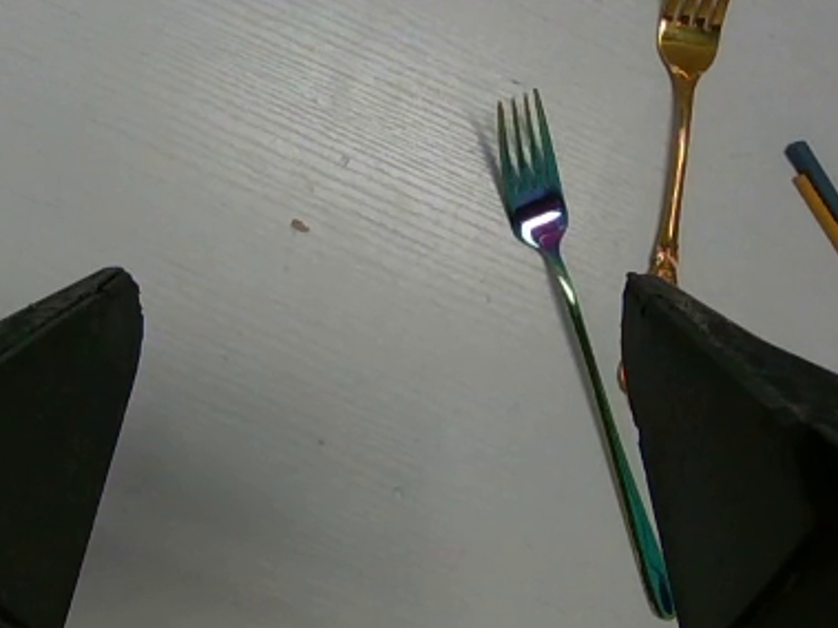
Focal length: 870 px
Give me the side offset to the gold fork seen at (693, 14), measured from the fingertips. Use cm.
right by 12.1
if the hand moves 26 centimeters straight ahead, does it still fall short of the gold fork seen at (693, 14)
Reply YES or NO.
NO
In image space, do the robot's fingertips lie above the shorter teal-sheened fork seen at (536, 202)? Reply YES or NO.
NO
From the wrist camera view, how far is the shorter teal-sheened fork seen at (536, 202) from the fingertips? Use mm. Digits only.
194
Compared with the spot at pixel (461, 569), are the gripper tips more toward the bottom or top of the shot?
top
